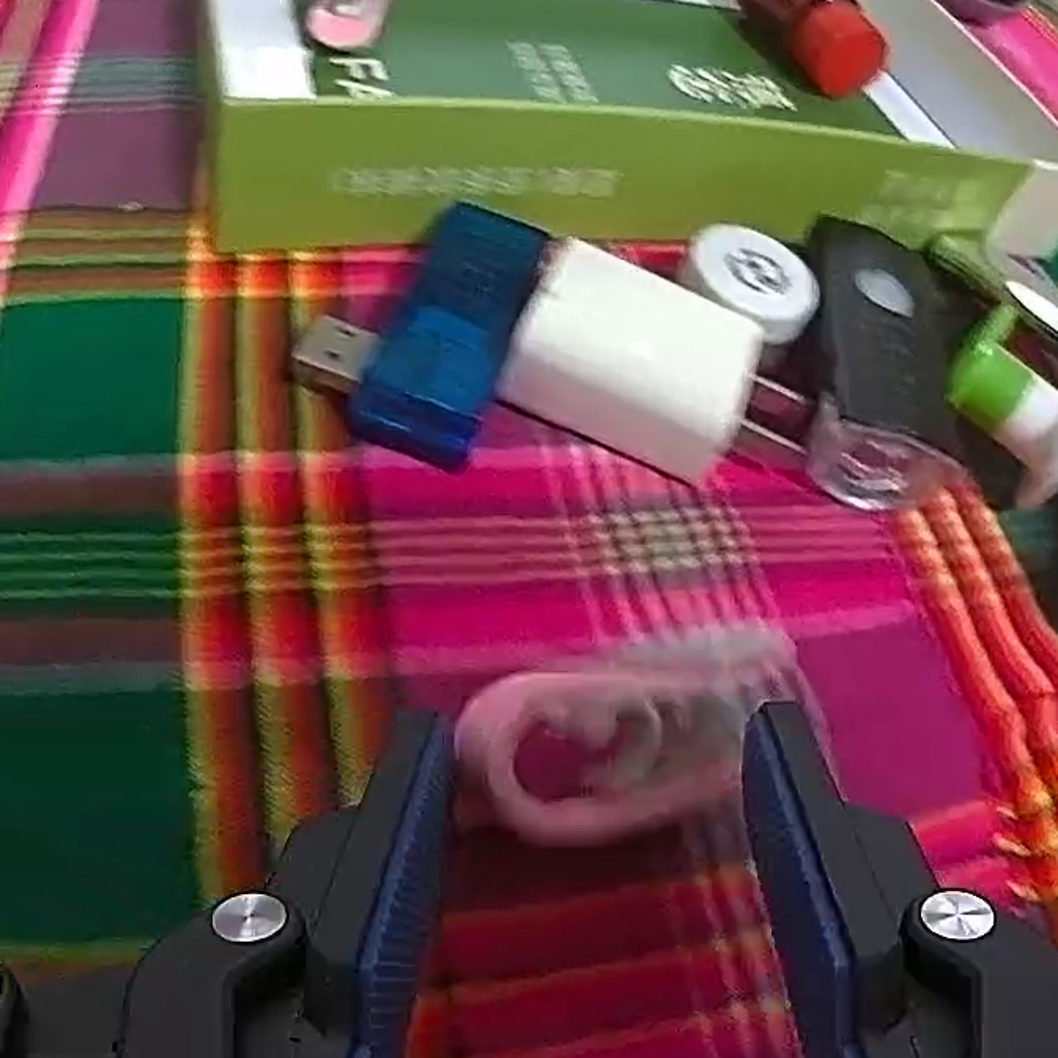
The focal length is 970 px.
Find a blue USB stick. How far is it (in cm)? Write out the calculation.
Pixel: (435, 342)
Edges: (389, 309), (508, 359)
Apparent size = √((508 - 389)² + (359 - 309)²) = 129 px
True size ≈ 2.2 cm
Depth = focal length × true size / apparent size = 970 × 2.2 / 129 = 16.5 cm
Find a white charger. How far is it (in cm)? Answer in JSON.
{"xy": [632, 355], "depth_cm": 16.3}
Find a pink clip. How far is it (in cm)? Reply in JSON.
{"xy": [610, 751], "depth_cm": 13.7}
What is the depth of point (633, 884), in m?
0.127
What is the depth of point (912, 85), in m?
0.310
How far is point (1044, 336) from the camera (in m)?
0.195
